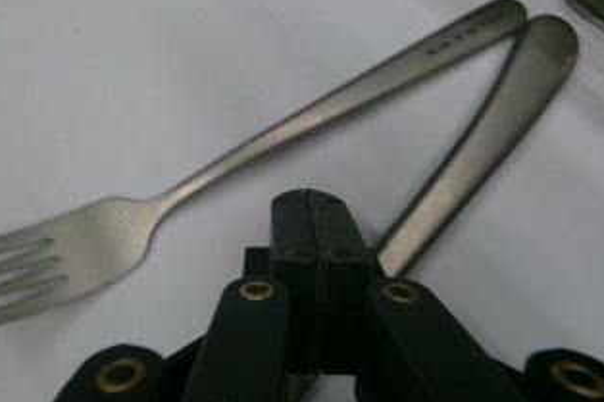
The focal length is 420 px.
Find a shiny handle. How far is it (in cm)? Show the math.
Pixel: (483, 25)
Endpoints: (188, 177), (522, 7)
Apparent size = sqrt((522 - 188)^2 + (177 - 7)^2) = 375 px
Actual size: about 11.7 cm
Depth = focal length * actual size / apparent size = 420 * 11.7 / 375 = 13.1 cm
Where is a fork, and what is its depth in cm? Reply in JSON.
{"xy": [79, 251], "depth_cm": 11.4}
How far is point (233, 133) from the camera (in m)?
0.124
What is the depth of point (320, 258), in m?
0.072
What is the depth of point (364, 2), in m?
0.137
